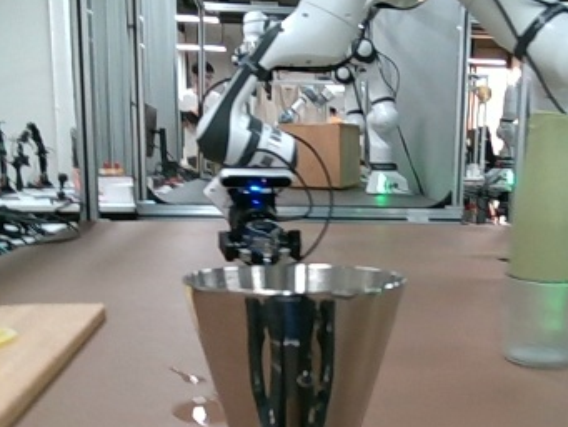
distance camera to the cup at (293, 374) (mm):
118
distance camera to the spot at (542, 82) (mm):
1057
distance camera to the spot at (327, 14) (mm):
1093
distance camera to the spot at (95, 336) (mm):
688
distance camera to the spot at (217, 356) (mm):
125
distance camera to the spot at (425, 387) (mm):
528
